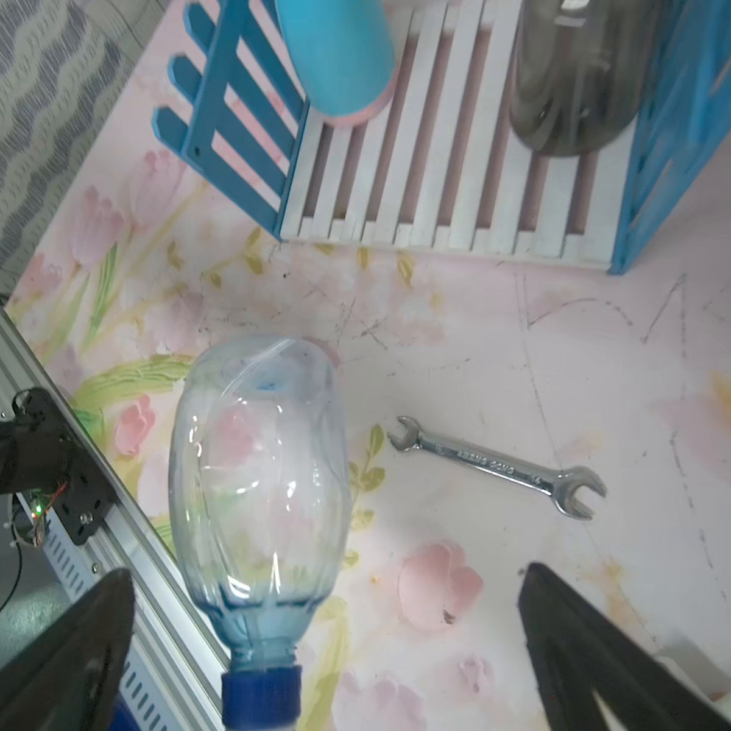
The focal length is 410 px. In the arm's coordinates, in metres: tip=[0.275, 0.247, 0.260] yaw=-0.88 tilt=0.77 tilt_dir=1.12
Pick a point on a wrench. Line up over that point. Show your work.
Wrench: pixel (557, 483)
Going straight down, the gripper lands at: (443, 497)
Error right in the image ~ 0.079 m
Error up in the image ~ 0.012 m
Image right, in the arm's axes = (cos(yaw), sin(yaw)) = (cos(-0.88), sin(-0.88)) = (0.637, -0.771)
Image up, in the arm's axes = (-sin(yaw), cos(yaw)) = (0.771, 0.637)
Move = error right * image right + error up * image up = 0.079 * (0.637, -0.771) + 0.012 * (0.771, 0.637) = (0.060, -0.053) m
New position = tip + move = (0.275, 0.247) + (0.060, -0.053) = (0.335, 0.194) m
Distance to move = sqrt(0.060**2 + (-0.053)**2) = 0.080 m
Lined up to begin with (within 0.02 m)? 0.080 >= 0.02, so no
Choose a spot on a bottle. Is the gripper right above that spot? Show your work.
Bottle: pixel (585, 41)
Going straight down, the gripper lands at: (443, 497)
Error right in the image ~ 0.101 m
Error up in the image ~ 0.234 m
Image right, in the arm's axes = (cos(yaw), sin(yaw)) = (cos(-0.88), sin(-0.88)) = (0.637, -0.771)
Image up, in the arm's axes = (-sin(yaw), cos(yaw)) = (0.771, 0.637)
Move = error right * image right + error up * image up = 0.101 * (0.637, -0.771) + 0.234 * (0.771, 0.637) = (0.245, 0.071) m
New position = tip + move = (0.275, 0.247) + (0.245, 0.071) = (0.520, 0.318) m
Distance to move = sqrt(0.245**2 + 0.071**2) = 0.255 m
Lined up (within 0.02 m)? 0.255 >= 0.02, so no
